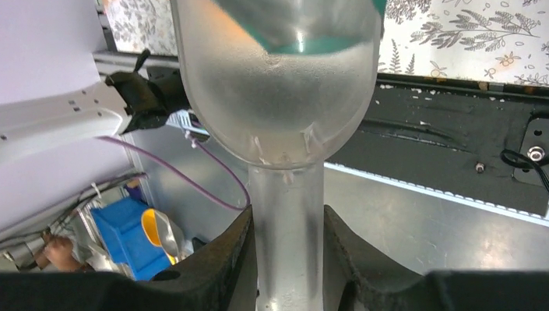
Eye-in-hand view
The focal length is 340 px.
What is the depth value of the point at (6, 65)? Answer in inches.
26.1 inches

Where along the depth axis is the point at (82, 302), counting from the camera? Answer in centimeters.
3.2 centimeters

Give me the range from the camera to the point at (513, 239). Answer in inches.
14.3 inches

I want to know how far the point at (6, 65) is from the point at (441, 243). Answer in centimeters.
81.1 centimeters

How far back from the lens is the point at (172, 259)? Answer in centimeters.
93.9 centimeters

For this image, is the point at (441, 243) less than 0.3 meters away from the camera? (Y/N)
N

